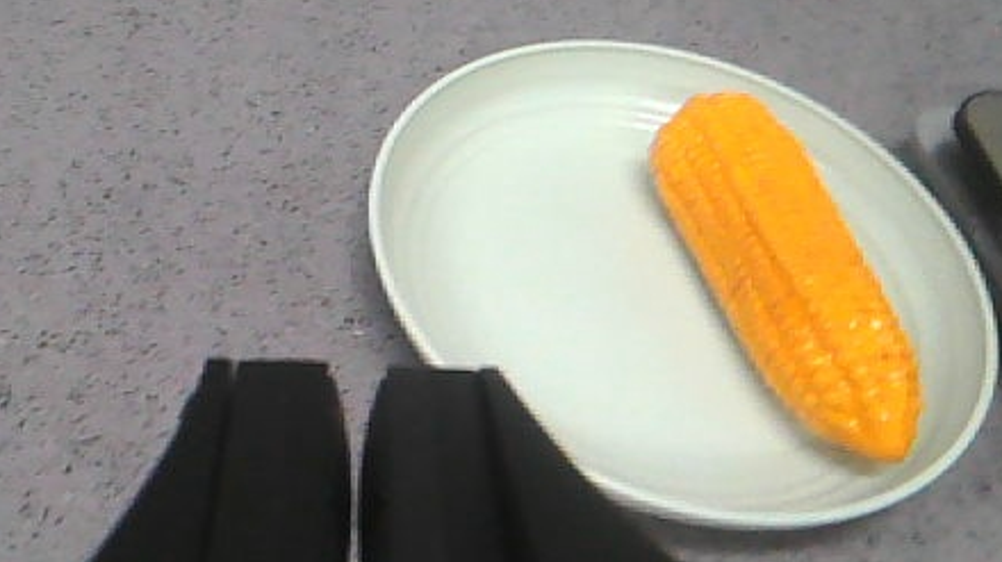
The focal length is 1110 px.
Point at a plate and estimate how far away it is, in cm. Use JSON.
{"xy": [531, 260], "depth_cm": 37.6}
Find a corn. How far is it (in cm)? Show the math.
Position in the image: (779, 260)
Endpoints: (690, 99), (892, 461)
Span in the image = √((892 - 690)² + (461 - 99)²) = 415 px
Physical span ≈ 13.2 cm
Depth = focal length × physical span / span in the image = 1110 × 13.2 / 415 = 35.3 cm
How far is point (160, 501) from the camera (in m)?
0.088
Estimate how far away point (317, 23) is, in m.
0.460
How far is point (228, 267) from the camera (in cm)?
36.2
